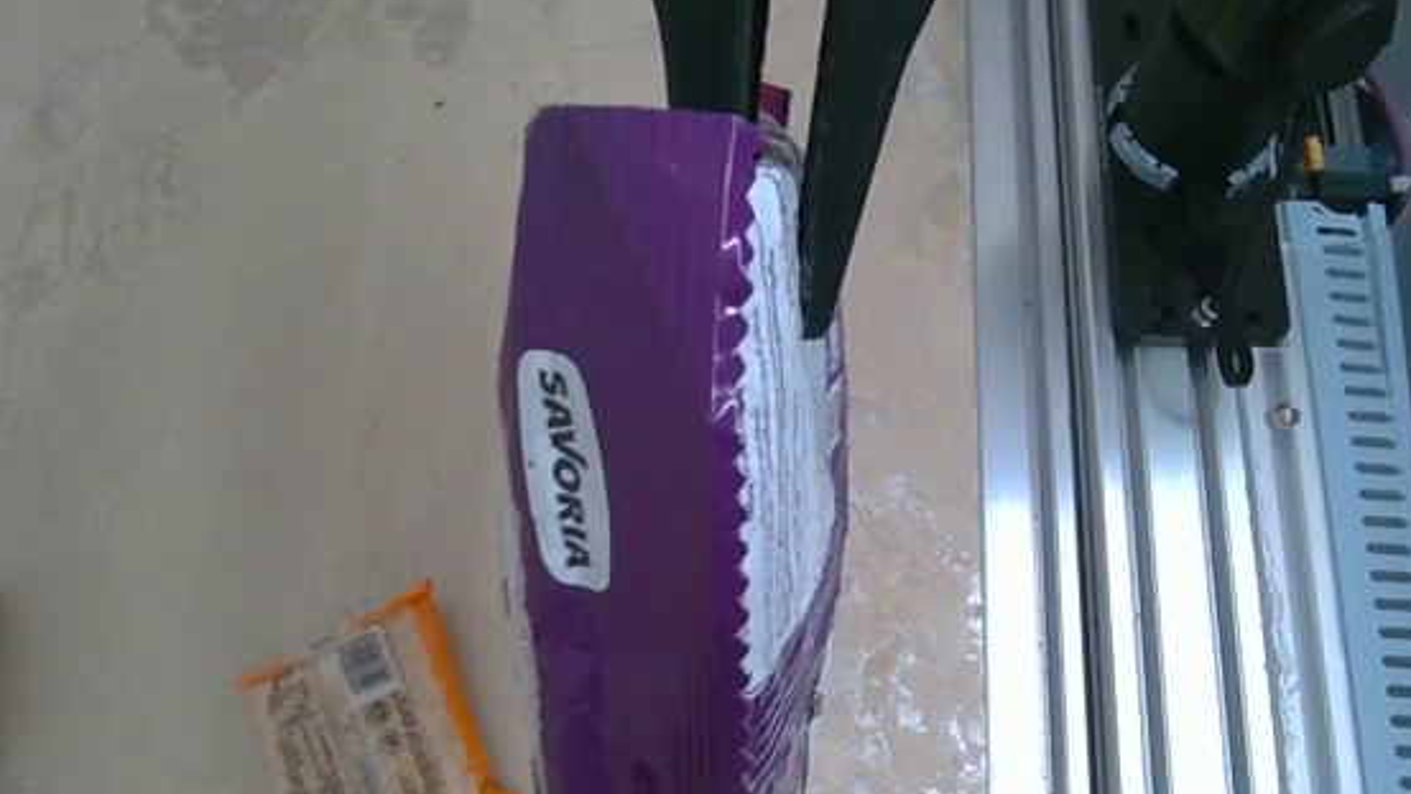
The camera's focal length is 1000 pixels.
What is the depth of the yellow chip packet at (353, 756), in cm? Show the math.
Physical span ≈ 7.0 cm
Edge pixels: (275, 791), (469, 705)
Apparent span = sqrt((469 - 275)^2 + (791 - 705)^2) = 212 px
Depth = focal length * physical span / apparent span = 1000 * 7.0 / 212 = 33.0 cm
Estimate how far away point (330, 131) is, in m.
0.429
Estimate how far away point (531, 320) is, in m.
0.087
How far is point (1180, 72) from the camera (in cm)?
36.2
